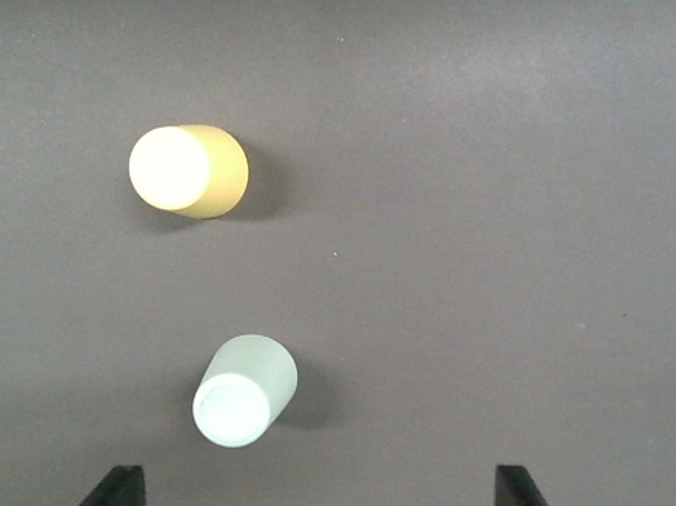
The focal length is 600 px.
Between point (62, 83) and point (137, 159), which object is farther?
point (62, 83)

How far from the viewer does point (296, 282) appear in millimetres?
501

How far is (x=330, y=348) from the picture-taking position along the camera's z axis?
0.507 m

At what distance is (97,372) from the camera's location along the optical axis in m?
0.516

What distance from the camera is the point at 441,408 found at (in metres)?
0.509

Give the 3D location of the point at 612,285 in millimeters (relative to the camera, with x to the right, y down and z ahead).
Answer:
(229, 27, 491)

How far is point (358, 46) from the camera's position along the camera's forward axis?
1.566ft

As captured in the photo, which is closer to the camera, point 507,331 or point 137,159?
point 137,159

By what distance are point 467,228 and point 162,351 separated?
10.98 inches

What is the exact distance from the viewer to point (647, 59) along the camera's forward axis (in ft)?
1.543

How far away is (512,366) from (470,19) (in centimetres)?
28.6

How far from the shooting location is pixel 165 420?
0.519 m

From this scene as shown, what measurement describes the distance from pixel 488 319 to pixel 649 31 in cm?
26.0

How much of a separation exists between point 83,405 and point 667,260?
51.4cm

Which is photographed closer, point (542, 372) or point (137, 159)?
point (137, 159)

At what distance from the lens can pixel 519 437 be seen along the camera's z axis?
0.509 meters

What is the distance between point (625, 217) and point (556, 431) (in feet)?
0.628

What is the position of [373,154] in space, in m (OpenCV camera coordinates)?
(0.029, -0.079, 0.487)

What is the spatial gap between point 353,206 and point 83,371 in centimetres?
27.4

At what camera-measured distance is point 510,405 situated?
1.661 ft

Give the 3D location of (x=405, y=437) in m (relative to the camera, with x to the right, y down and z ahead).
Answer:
(0.059, 0.161, 0.513)
